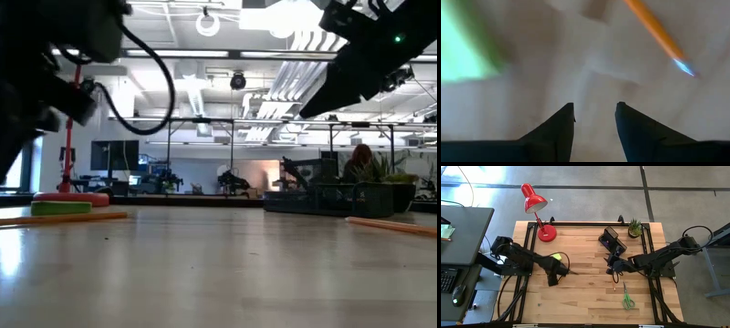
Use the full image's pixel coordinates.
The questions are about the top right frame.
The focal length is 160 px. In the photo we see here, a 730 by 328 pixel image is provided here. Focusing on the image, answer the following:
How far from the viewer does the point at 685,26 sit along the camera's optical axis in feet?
0.371

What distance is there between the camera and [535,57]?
13.4 cm

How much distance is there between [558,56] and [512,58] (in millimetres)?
41

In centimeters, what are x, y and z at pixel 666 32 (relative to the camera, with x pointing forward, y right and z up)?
(11.6, 6.0, 3.6)

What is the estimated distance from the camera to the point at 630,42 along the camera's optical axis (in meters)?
0.122

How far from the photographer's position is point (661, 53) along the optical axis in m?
0.124

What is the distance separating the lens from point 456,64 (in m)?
0.139

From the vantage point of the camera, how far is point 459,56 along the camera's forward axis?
0.131 m

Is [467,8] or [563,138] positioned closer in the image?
[563,138]

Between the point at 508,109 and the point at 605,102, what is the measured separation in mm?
102

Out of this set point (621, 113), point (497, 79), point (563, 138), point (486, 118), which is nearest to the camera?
point (563, 138)

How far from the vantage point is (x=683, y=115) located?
0.497 feet

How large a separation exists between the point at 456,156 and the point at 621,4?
0.117m

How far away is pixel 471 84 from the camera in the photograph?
6.02 inches

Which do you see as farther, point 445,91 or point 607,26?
point 445,91

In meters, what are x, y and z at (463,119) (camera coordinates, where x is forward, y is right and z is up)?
(0.177, -0.142, -0.044)

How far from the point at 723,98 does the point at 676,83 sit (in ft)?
0.152

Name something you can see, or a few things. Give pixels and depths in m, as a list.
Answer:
- yellow-green sticky-note block [455,48]: 0.127 m
- thin orange pencil [651,27]: 0.116 m
